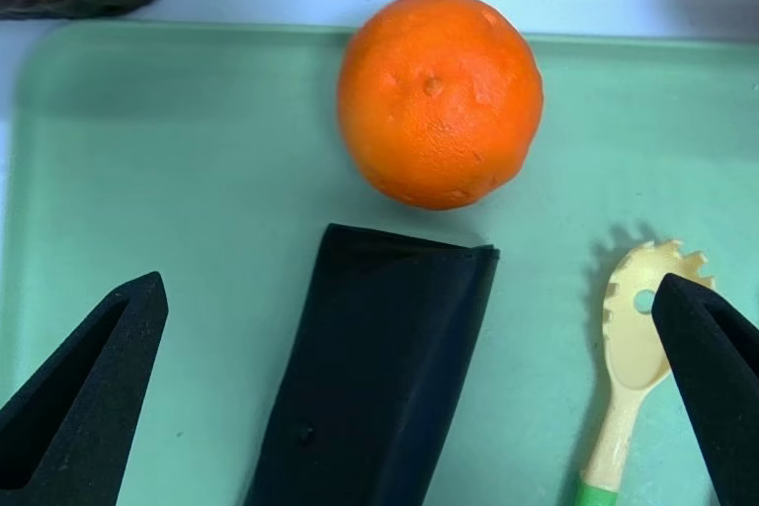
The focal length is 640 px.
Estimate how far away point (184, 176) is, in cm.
29.1
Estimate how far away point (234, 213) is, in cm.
28.7
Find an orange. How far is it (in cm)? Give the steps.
Pixel: (441, 93)
Edges: (341, 67), (535, 132)
Apparent span = sqrt((535 - 341)^2 + (132 - 67)^2) = 205 px
Real span ≈ 6.8 cm
Distance = focal length * real span / apparent span = 640 * 6.8 / 205 = 21.2 cm
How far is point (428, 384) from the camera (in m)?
0.237
